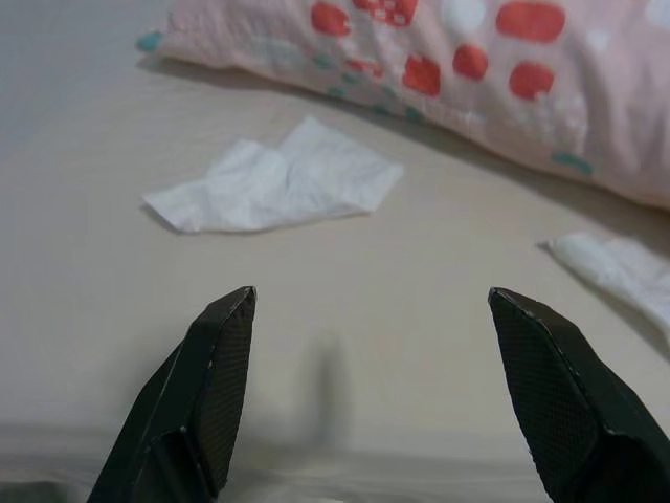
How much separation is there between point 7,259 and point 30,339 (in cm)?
7.0

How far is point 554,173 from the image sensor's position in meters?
0.317

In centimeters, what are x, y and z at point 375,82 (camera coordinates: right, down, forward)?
(2.7, -12.2, 31.4)

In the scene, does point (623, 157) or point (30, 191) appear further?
point (30, 191)

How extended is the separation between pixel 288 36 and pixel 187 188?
5.33 inches

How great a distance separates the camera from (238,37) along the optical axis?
0.337 m

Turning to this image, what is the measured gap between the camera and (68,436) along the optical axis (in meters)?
0.245

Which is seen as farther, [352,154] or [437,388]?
[352,154]

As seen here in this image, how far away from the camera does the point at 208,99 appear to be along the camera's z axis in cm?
38.0

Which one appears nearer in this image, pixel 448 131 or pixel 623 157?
pixel 623 157

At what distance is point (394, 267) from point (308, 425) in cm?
11.5

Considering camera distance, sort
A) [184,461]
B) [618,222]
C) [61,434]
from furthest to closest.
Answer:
[618,222] → [61,434] → [184,461]

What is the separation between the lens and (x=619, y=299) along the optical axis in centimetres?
28.7

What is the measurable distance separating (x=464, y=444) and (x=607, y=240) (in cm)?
18.0

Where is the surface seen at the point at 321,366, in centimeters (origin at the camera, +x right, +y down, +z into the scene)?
(-1.0, 7.1, 25.9)

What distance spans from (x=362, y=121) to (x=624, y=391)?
311 millimetres

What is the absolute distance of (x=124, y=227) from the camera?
310 millimetres

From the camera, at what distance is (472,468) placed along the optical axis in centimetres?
23.8

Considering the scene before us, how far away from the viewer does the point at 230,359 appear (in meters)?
0.088

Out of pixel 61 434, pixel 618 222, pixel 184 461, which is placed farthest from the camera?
pixel 618 222

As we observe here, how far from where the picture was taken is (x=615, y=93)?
0.825ft

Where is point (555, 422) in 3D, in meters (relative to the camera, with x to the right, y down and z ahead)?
(0.040, 0.032, 0.078)

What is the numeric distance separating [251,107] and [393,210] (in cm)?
15.8
